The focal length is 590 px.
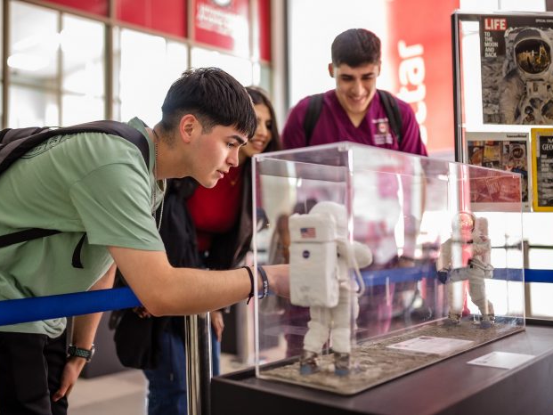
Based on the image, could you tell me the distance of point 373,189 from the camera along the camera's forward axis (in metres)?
1.26

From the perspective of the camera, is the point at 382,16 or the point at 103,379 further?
the point at 382,16

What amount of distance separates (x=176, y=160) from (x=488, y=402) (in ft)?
2.79

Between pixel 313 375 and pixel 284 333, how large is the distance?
0.12m

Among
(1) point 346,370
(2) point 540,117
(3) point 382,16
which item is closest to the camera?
(1) point 346,370

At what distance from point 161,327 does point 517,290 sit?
3.92 feet

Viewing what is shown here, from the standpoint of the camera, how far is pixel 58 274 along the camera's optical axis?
1.33 meters

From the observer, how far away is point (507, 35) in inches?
82.4

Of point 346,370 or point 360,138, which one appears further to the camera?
point 360,138

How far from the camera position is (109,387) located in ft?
12.6

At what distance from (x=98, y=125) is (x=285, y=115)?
6.50 meters

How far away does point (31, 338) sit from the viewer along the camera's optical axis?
4.49 feet

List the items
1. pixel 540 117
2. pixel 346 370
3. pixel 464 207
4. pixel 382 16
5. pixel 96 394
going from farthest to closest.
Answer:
pixel 382 16
pixel 96 394
pixel 540 117
pixel 464 207
pixel 346 370

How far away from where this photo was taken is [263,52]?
769cm

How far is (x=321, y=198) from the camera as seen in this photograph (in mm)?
1083

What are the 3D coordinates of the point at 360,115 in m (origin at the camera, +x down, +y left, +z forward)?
(-0.36, -0.33, 2.28)

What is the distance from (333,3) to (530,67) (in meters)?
5.10

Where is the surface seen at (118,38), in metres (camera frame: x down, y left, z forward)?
(-1.85, 1.72, 6.39)

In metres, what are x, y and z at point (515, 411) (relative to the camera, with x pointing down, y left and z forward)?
(0.40, -0.46, 1.14)

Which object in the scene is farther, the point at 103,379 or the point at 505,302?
the point at 103,379

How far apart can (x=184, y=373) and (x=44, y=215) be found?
1.13 meters

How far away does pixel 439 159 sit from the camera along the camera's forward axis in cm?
143

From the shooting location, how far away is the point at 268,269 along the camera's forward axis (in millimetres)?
1161
